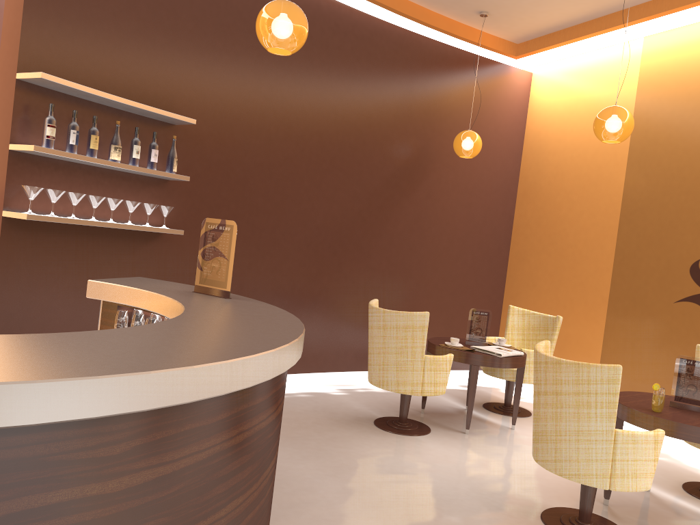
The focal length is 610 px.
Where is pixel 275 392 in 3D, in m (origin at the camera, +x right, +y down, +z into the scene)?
(-0.27, 0.47, 2.20)

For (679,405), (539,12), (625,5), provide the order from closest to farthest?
(679,405) → (625,5) → (539,12)

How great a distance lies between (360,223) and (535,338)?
2157 millimetres

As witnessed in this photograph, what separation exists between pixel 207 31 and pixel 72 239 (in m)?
2.04

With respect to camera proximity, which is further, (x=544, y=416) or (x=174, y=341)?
(x=544, y=416)

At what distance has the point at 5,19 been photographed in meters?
3.87

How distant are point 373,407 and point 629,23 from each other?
4358 millimetres

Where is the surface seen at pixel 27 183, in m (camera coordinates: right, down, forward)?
(-2.10, -0.51, 3.95)

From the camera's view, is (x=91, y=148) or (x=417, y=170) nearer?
(x=91, y=148)

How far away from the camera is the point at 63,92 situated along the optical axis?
4072mm

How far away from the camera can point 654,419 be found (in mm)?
3540

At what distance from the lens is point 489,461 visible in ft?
14.6

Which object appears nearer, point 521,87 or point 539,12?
point 539,12

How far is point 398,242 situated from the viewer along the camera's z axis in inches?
263

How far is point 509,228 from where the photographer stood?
7.48m

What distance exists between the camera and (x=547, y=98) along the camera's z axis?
7181 mm

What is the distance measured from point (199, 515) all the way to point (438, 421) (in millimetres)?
3823

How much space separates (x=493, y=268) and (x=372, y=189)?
2009mm

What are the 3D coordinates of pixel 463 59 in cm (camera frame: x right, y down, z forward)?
(130, -232, 691)

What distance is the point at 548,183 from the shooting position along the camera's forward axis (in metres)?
7.04

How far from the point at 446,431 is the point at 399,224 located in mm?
2431

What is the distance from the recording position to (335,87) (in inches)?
237

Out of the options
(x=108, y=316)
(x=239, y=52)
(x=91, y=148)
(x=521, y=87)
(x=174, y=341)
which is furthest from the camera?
(x=521, y=87)
